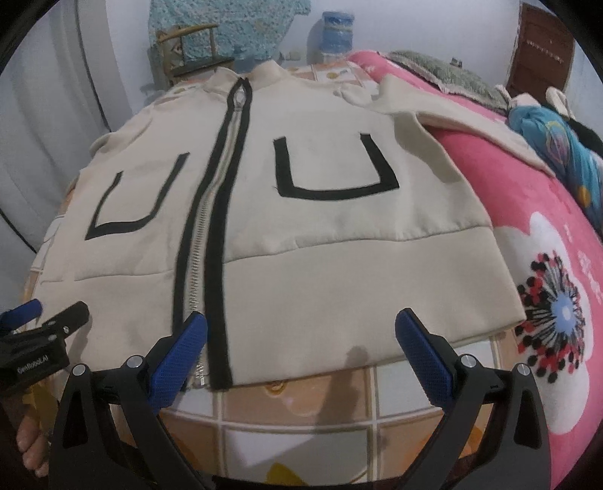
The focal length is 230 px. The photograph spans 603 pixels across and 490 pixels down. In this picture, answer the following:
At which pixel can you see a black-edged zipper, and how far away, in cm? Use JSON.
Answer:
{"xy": [205, 211], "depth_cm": 18.8}

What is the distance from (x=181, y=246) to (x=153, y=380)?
0.430ft

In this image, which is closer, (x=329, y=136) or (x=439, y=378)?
(x=439, y=378)

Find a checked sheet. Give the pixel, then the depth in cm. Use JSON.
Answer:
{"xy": [302, 407], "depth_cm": 12.2}

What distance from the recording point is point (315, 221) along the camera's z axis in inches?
7.13

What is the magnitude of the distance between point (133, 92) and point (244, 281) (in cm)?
198.6

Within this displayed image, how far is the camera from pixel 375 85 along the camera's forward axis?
1.337 ft

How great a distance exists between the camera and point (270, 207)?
190 mm

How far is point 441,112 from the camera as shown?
253 mm

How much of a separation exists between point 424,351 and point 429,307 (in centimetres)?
7.4

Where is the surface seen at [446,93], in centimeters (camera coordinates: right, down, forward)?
(37.5, -39.7, 40.4)

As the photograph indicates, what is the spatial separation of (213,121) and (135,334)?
318 millimetres

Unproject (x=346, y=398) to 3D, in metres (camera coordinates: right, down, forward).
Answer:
(0.030, 0.095, 0.124)

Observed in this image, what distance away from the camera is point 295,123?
0.953ft

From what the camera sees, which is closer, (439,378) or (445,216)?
(439,378)

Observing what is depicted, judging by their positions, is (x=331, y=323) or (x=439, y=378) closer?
(x=439, y=378)

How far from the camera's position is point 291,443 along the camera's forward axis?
10.8 cm

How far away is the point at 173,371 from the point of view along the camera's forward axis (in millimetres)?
70

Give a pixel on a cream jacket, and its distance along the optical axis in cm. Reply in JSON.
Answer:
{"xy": [302, 233], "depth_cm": 17.4}

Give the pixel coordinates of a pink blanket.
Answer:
(528, 211)

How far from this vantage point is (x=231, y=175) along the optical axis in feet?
0.740
